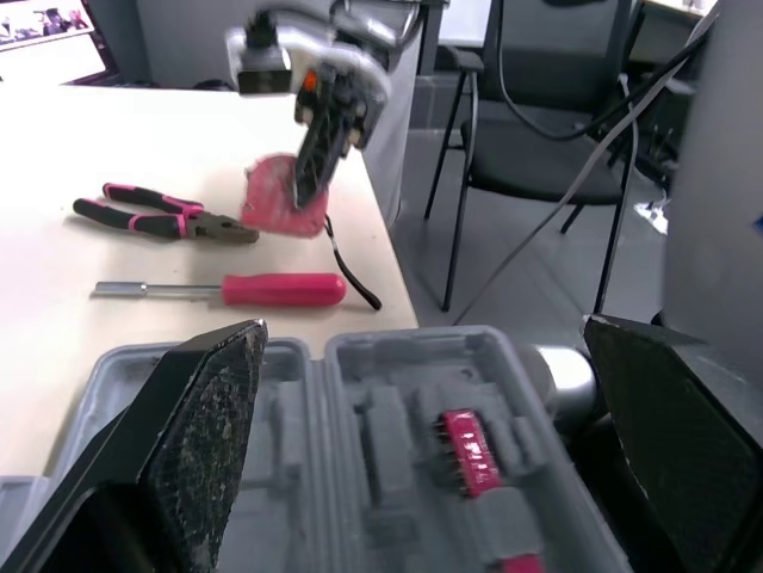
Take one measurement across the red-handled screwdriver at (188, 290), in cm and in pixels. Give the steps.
Real size ≈ 17.3 cm
Edge pixels: (94, 290), (346, 290)
Size in the image = 346 - 94 = 252 px
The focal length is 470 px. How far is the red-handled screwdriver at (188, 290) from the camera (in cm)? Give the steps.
Depth = focal length * real size / size in the image = 470 * 17.3 / 252 = 32.3 cm
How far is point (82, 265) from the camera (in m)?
0.340
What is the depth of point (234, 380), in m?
0.081
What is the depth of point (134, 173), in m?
0.445
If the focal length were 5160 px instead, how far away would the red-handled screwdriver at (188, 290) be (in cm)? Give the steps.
Depth = focal length * real size / size in the image = 5160 * 17.3 / 252 = 354.2 cm
